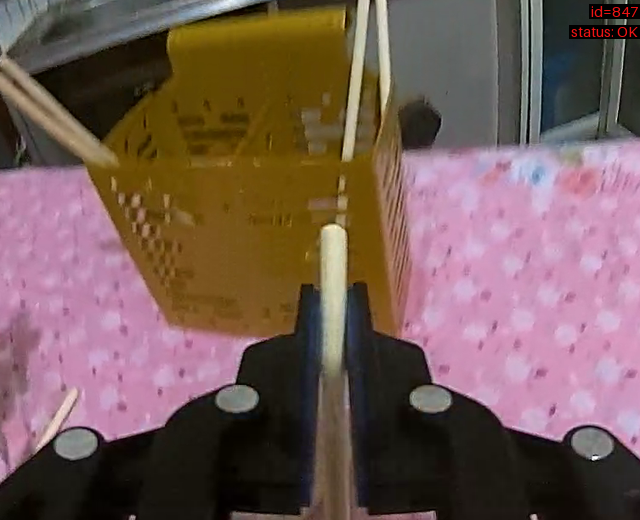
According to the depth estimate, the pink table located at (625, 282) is 11.2 inches from the camera.
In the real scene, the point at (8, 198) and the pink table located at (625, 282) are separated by 22.1 inches, point to point.
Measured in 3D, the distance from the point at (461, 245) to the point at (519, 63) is 41.5 inches.
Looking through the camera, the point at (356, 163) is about 8.2 inches away.
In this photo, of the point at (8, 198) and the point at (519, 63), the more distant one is the point at (519, 63).
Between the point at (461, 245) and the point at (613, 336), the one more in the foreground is the point at (613, 336).
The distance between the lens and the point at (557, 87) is 49.5 inches.
